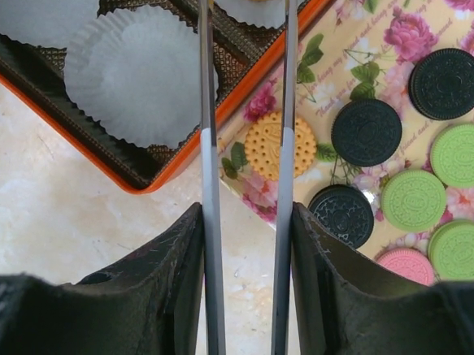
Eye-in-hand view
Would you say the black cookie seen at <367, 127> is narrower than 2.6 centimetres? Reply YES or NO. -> NO.
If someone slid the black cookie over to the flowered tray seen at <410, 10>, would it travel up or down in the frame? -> up
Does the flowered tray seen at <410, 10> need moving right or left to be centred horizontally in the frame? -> left
